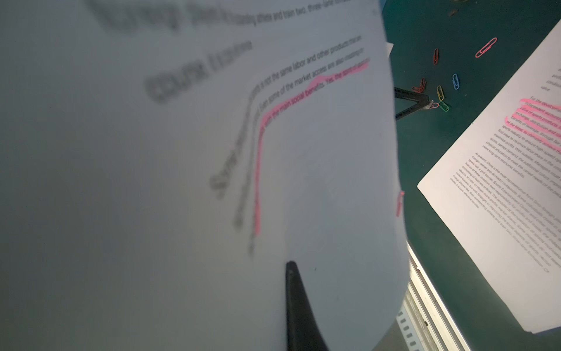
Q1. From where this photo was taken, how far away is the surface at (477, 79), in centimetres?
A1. Looks like 30.3 cm.

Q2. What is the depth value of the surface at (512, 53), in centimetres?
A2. Approximately 26.4 cm.

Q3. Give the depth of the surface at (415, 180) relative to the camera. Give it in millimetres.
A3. 399 mm.

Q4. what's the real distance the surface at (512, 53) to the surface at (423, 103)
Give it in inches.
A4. I'd say 4.3 in.

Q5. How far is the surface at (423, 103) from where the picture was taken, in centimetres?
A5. 32.2 cm from the camera.

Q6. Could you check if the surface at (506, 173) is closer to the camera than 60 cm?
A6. yes

